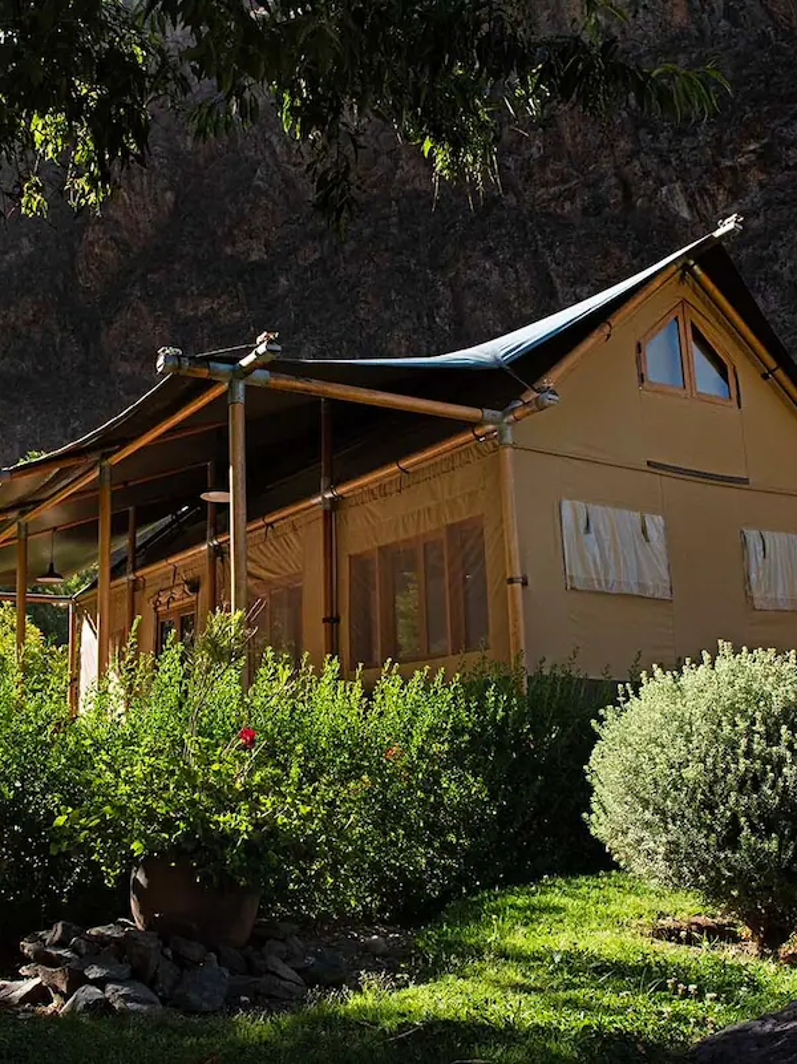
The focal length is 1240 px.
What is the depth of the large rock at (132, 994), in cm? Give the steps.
Edges: (105, 997), (158, 997)
True span: about 23.5 cm
Apparent span = 158 - 105 = 53 px
Depth = focal length * true span / apparent span = 1240 * 23.5 / 53 = 549.8 cm
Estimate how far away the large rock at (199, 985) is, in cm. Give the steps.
Edges: (172, 991), (228, 990)
True span: about 25.8 cm
Apparent span = sqrt((228 - 172)^2 + (991 - 990)^2) = 56 px
Depth = focal length * true span / apparent span = 1240 * 25.8 / 56 = 571.3 cm
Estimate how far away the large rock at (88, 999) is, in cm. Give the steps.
Edges: (59, 1011), (111, 1007)
True span: about 23.3 cm
Apparent span = sqrt((111 - 59)^2 + (1011 - 1007)^2) = 52 px
Depth = focal length * true span / apparent span = 1240 * 23.3 / 52 = 555.6 cm
